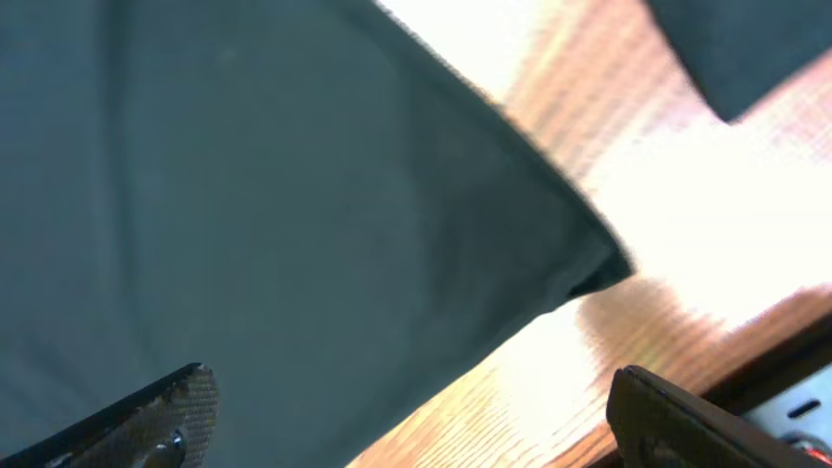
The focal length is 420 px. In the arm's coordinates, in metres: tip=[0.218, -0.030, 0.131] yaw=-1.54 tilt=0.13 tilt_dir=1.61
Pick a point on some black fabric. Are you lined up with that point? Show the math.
Black fabric: at (287, 220)
Going straight down, the gripper lands at: (449, 187)
Gap right in the picture ≈ -0.094 m
Gap up in the picture ≈ -0.026 m
Picture right, in the arm's axes = (cos(yaw), sin(yaw)) = (cos(-1.54), sin(-1.54)) = (0.031, -1.000)
Picture up, in the arm's axes = (-sin(yaw), cos(yaw)) = (1.000, 0.031)
Move = gap right × picture right + gap up × picture up = -0.094 × (0.031, -1.000) + (-0.026) × (1.000, 0.031) = (-0.029, 0.093) m
Target = tip + move = (0.218, -0.030) + (-0.029, 0.093) = (0.189, 0.063) m
Distance to move = √((-0.029)² + 0.093²) = 0.097 m
Lined up (within 0.02 m)? 0.097 ≥ 0.02, so no
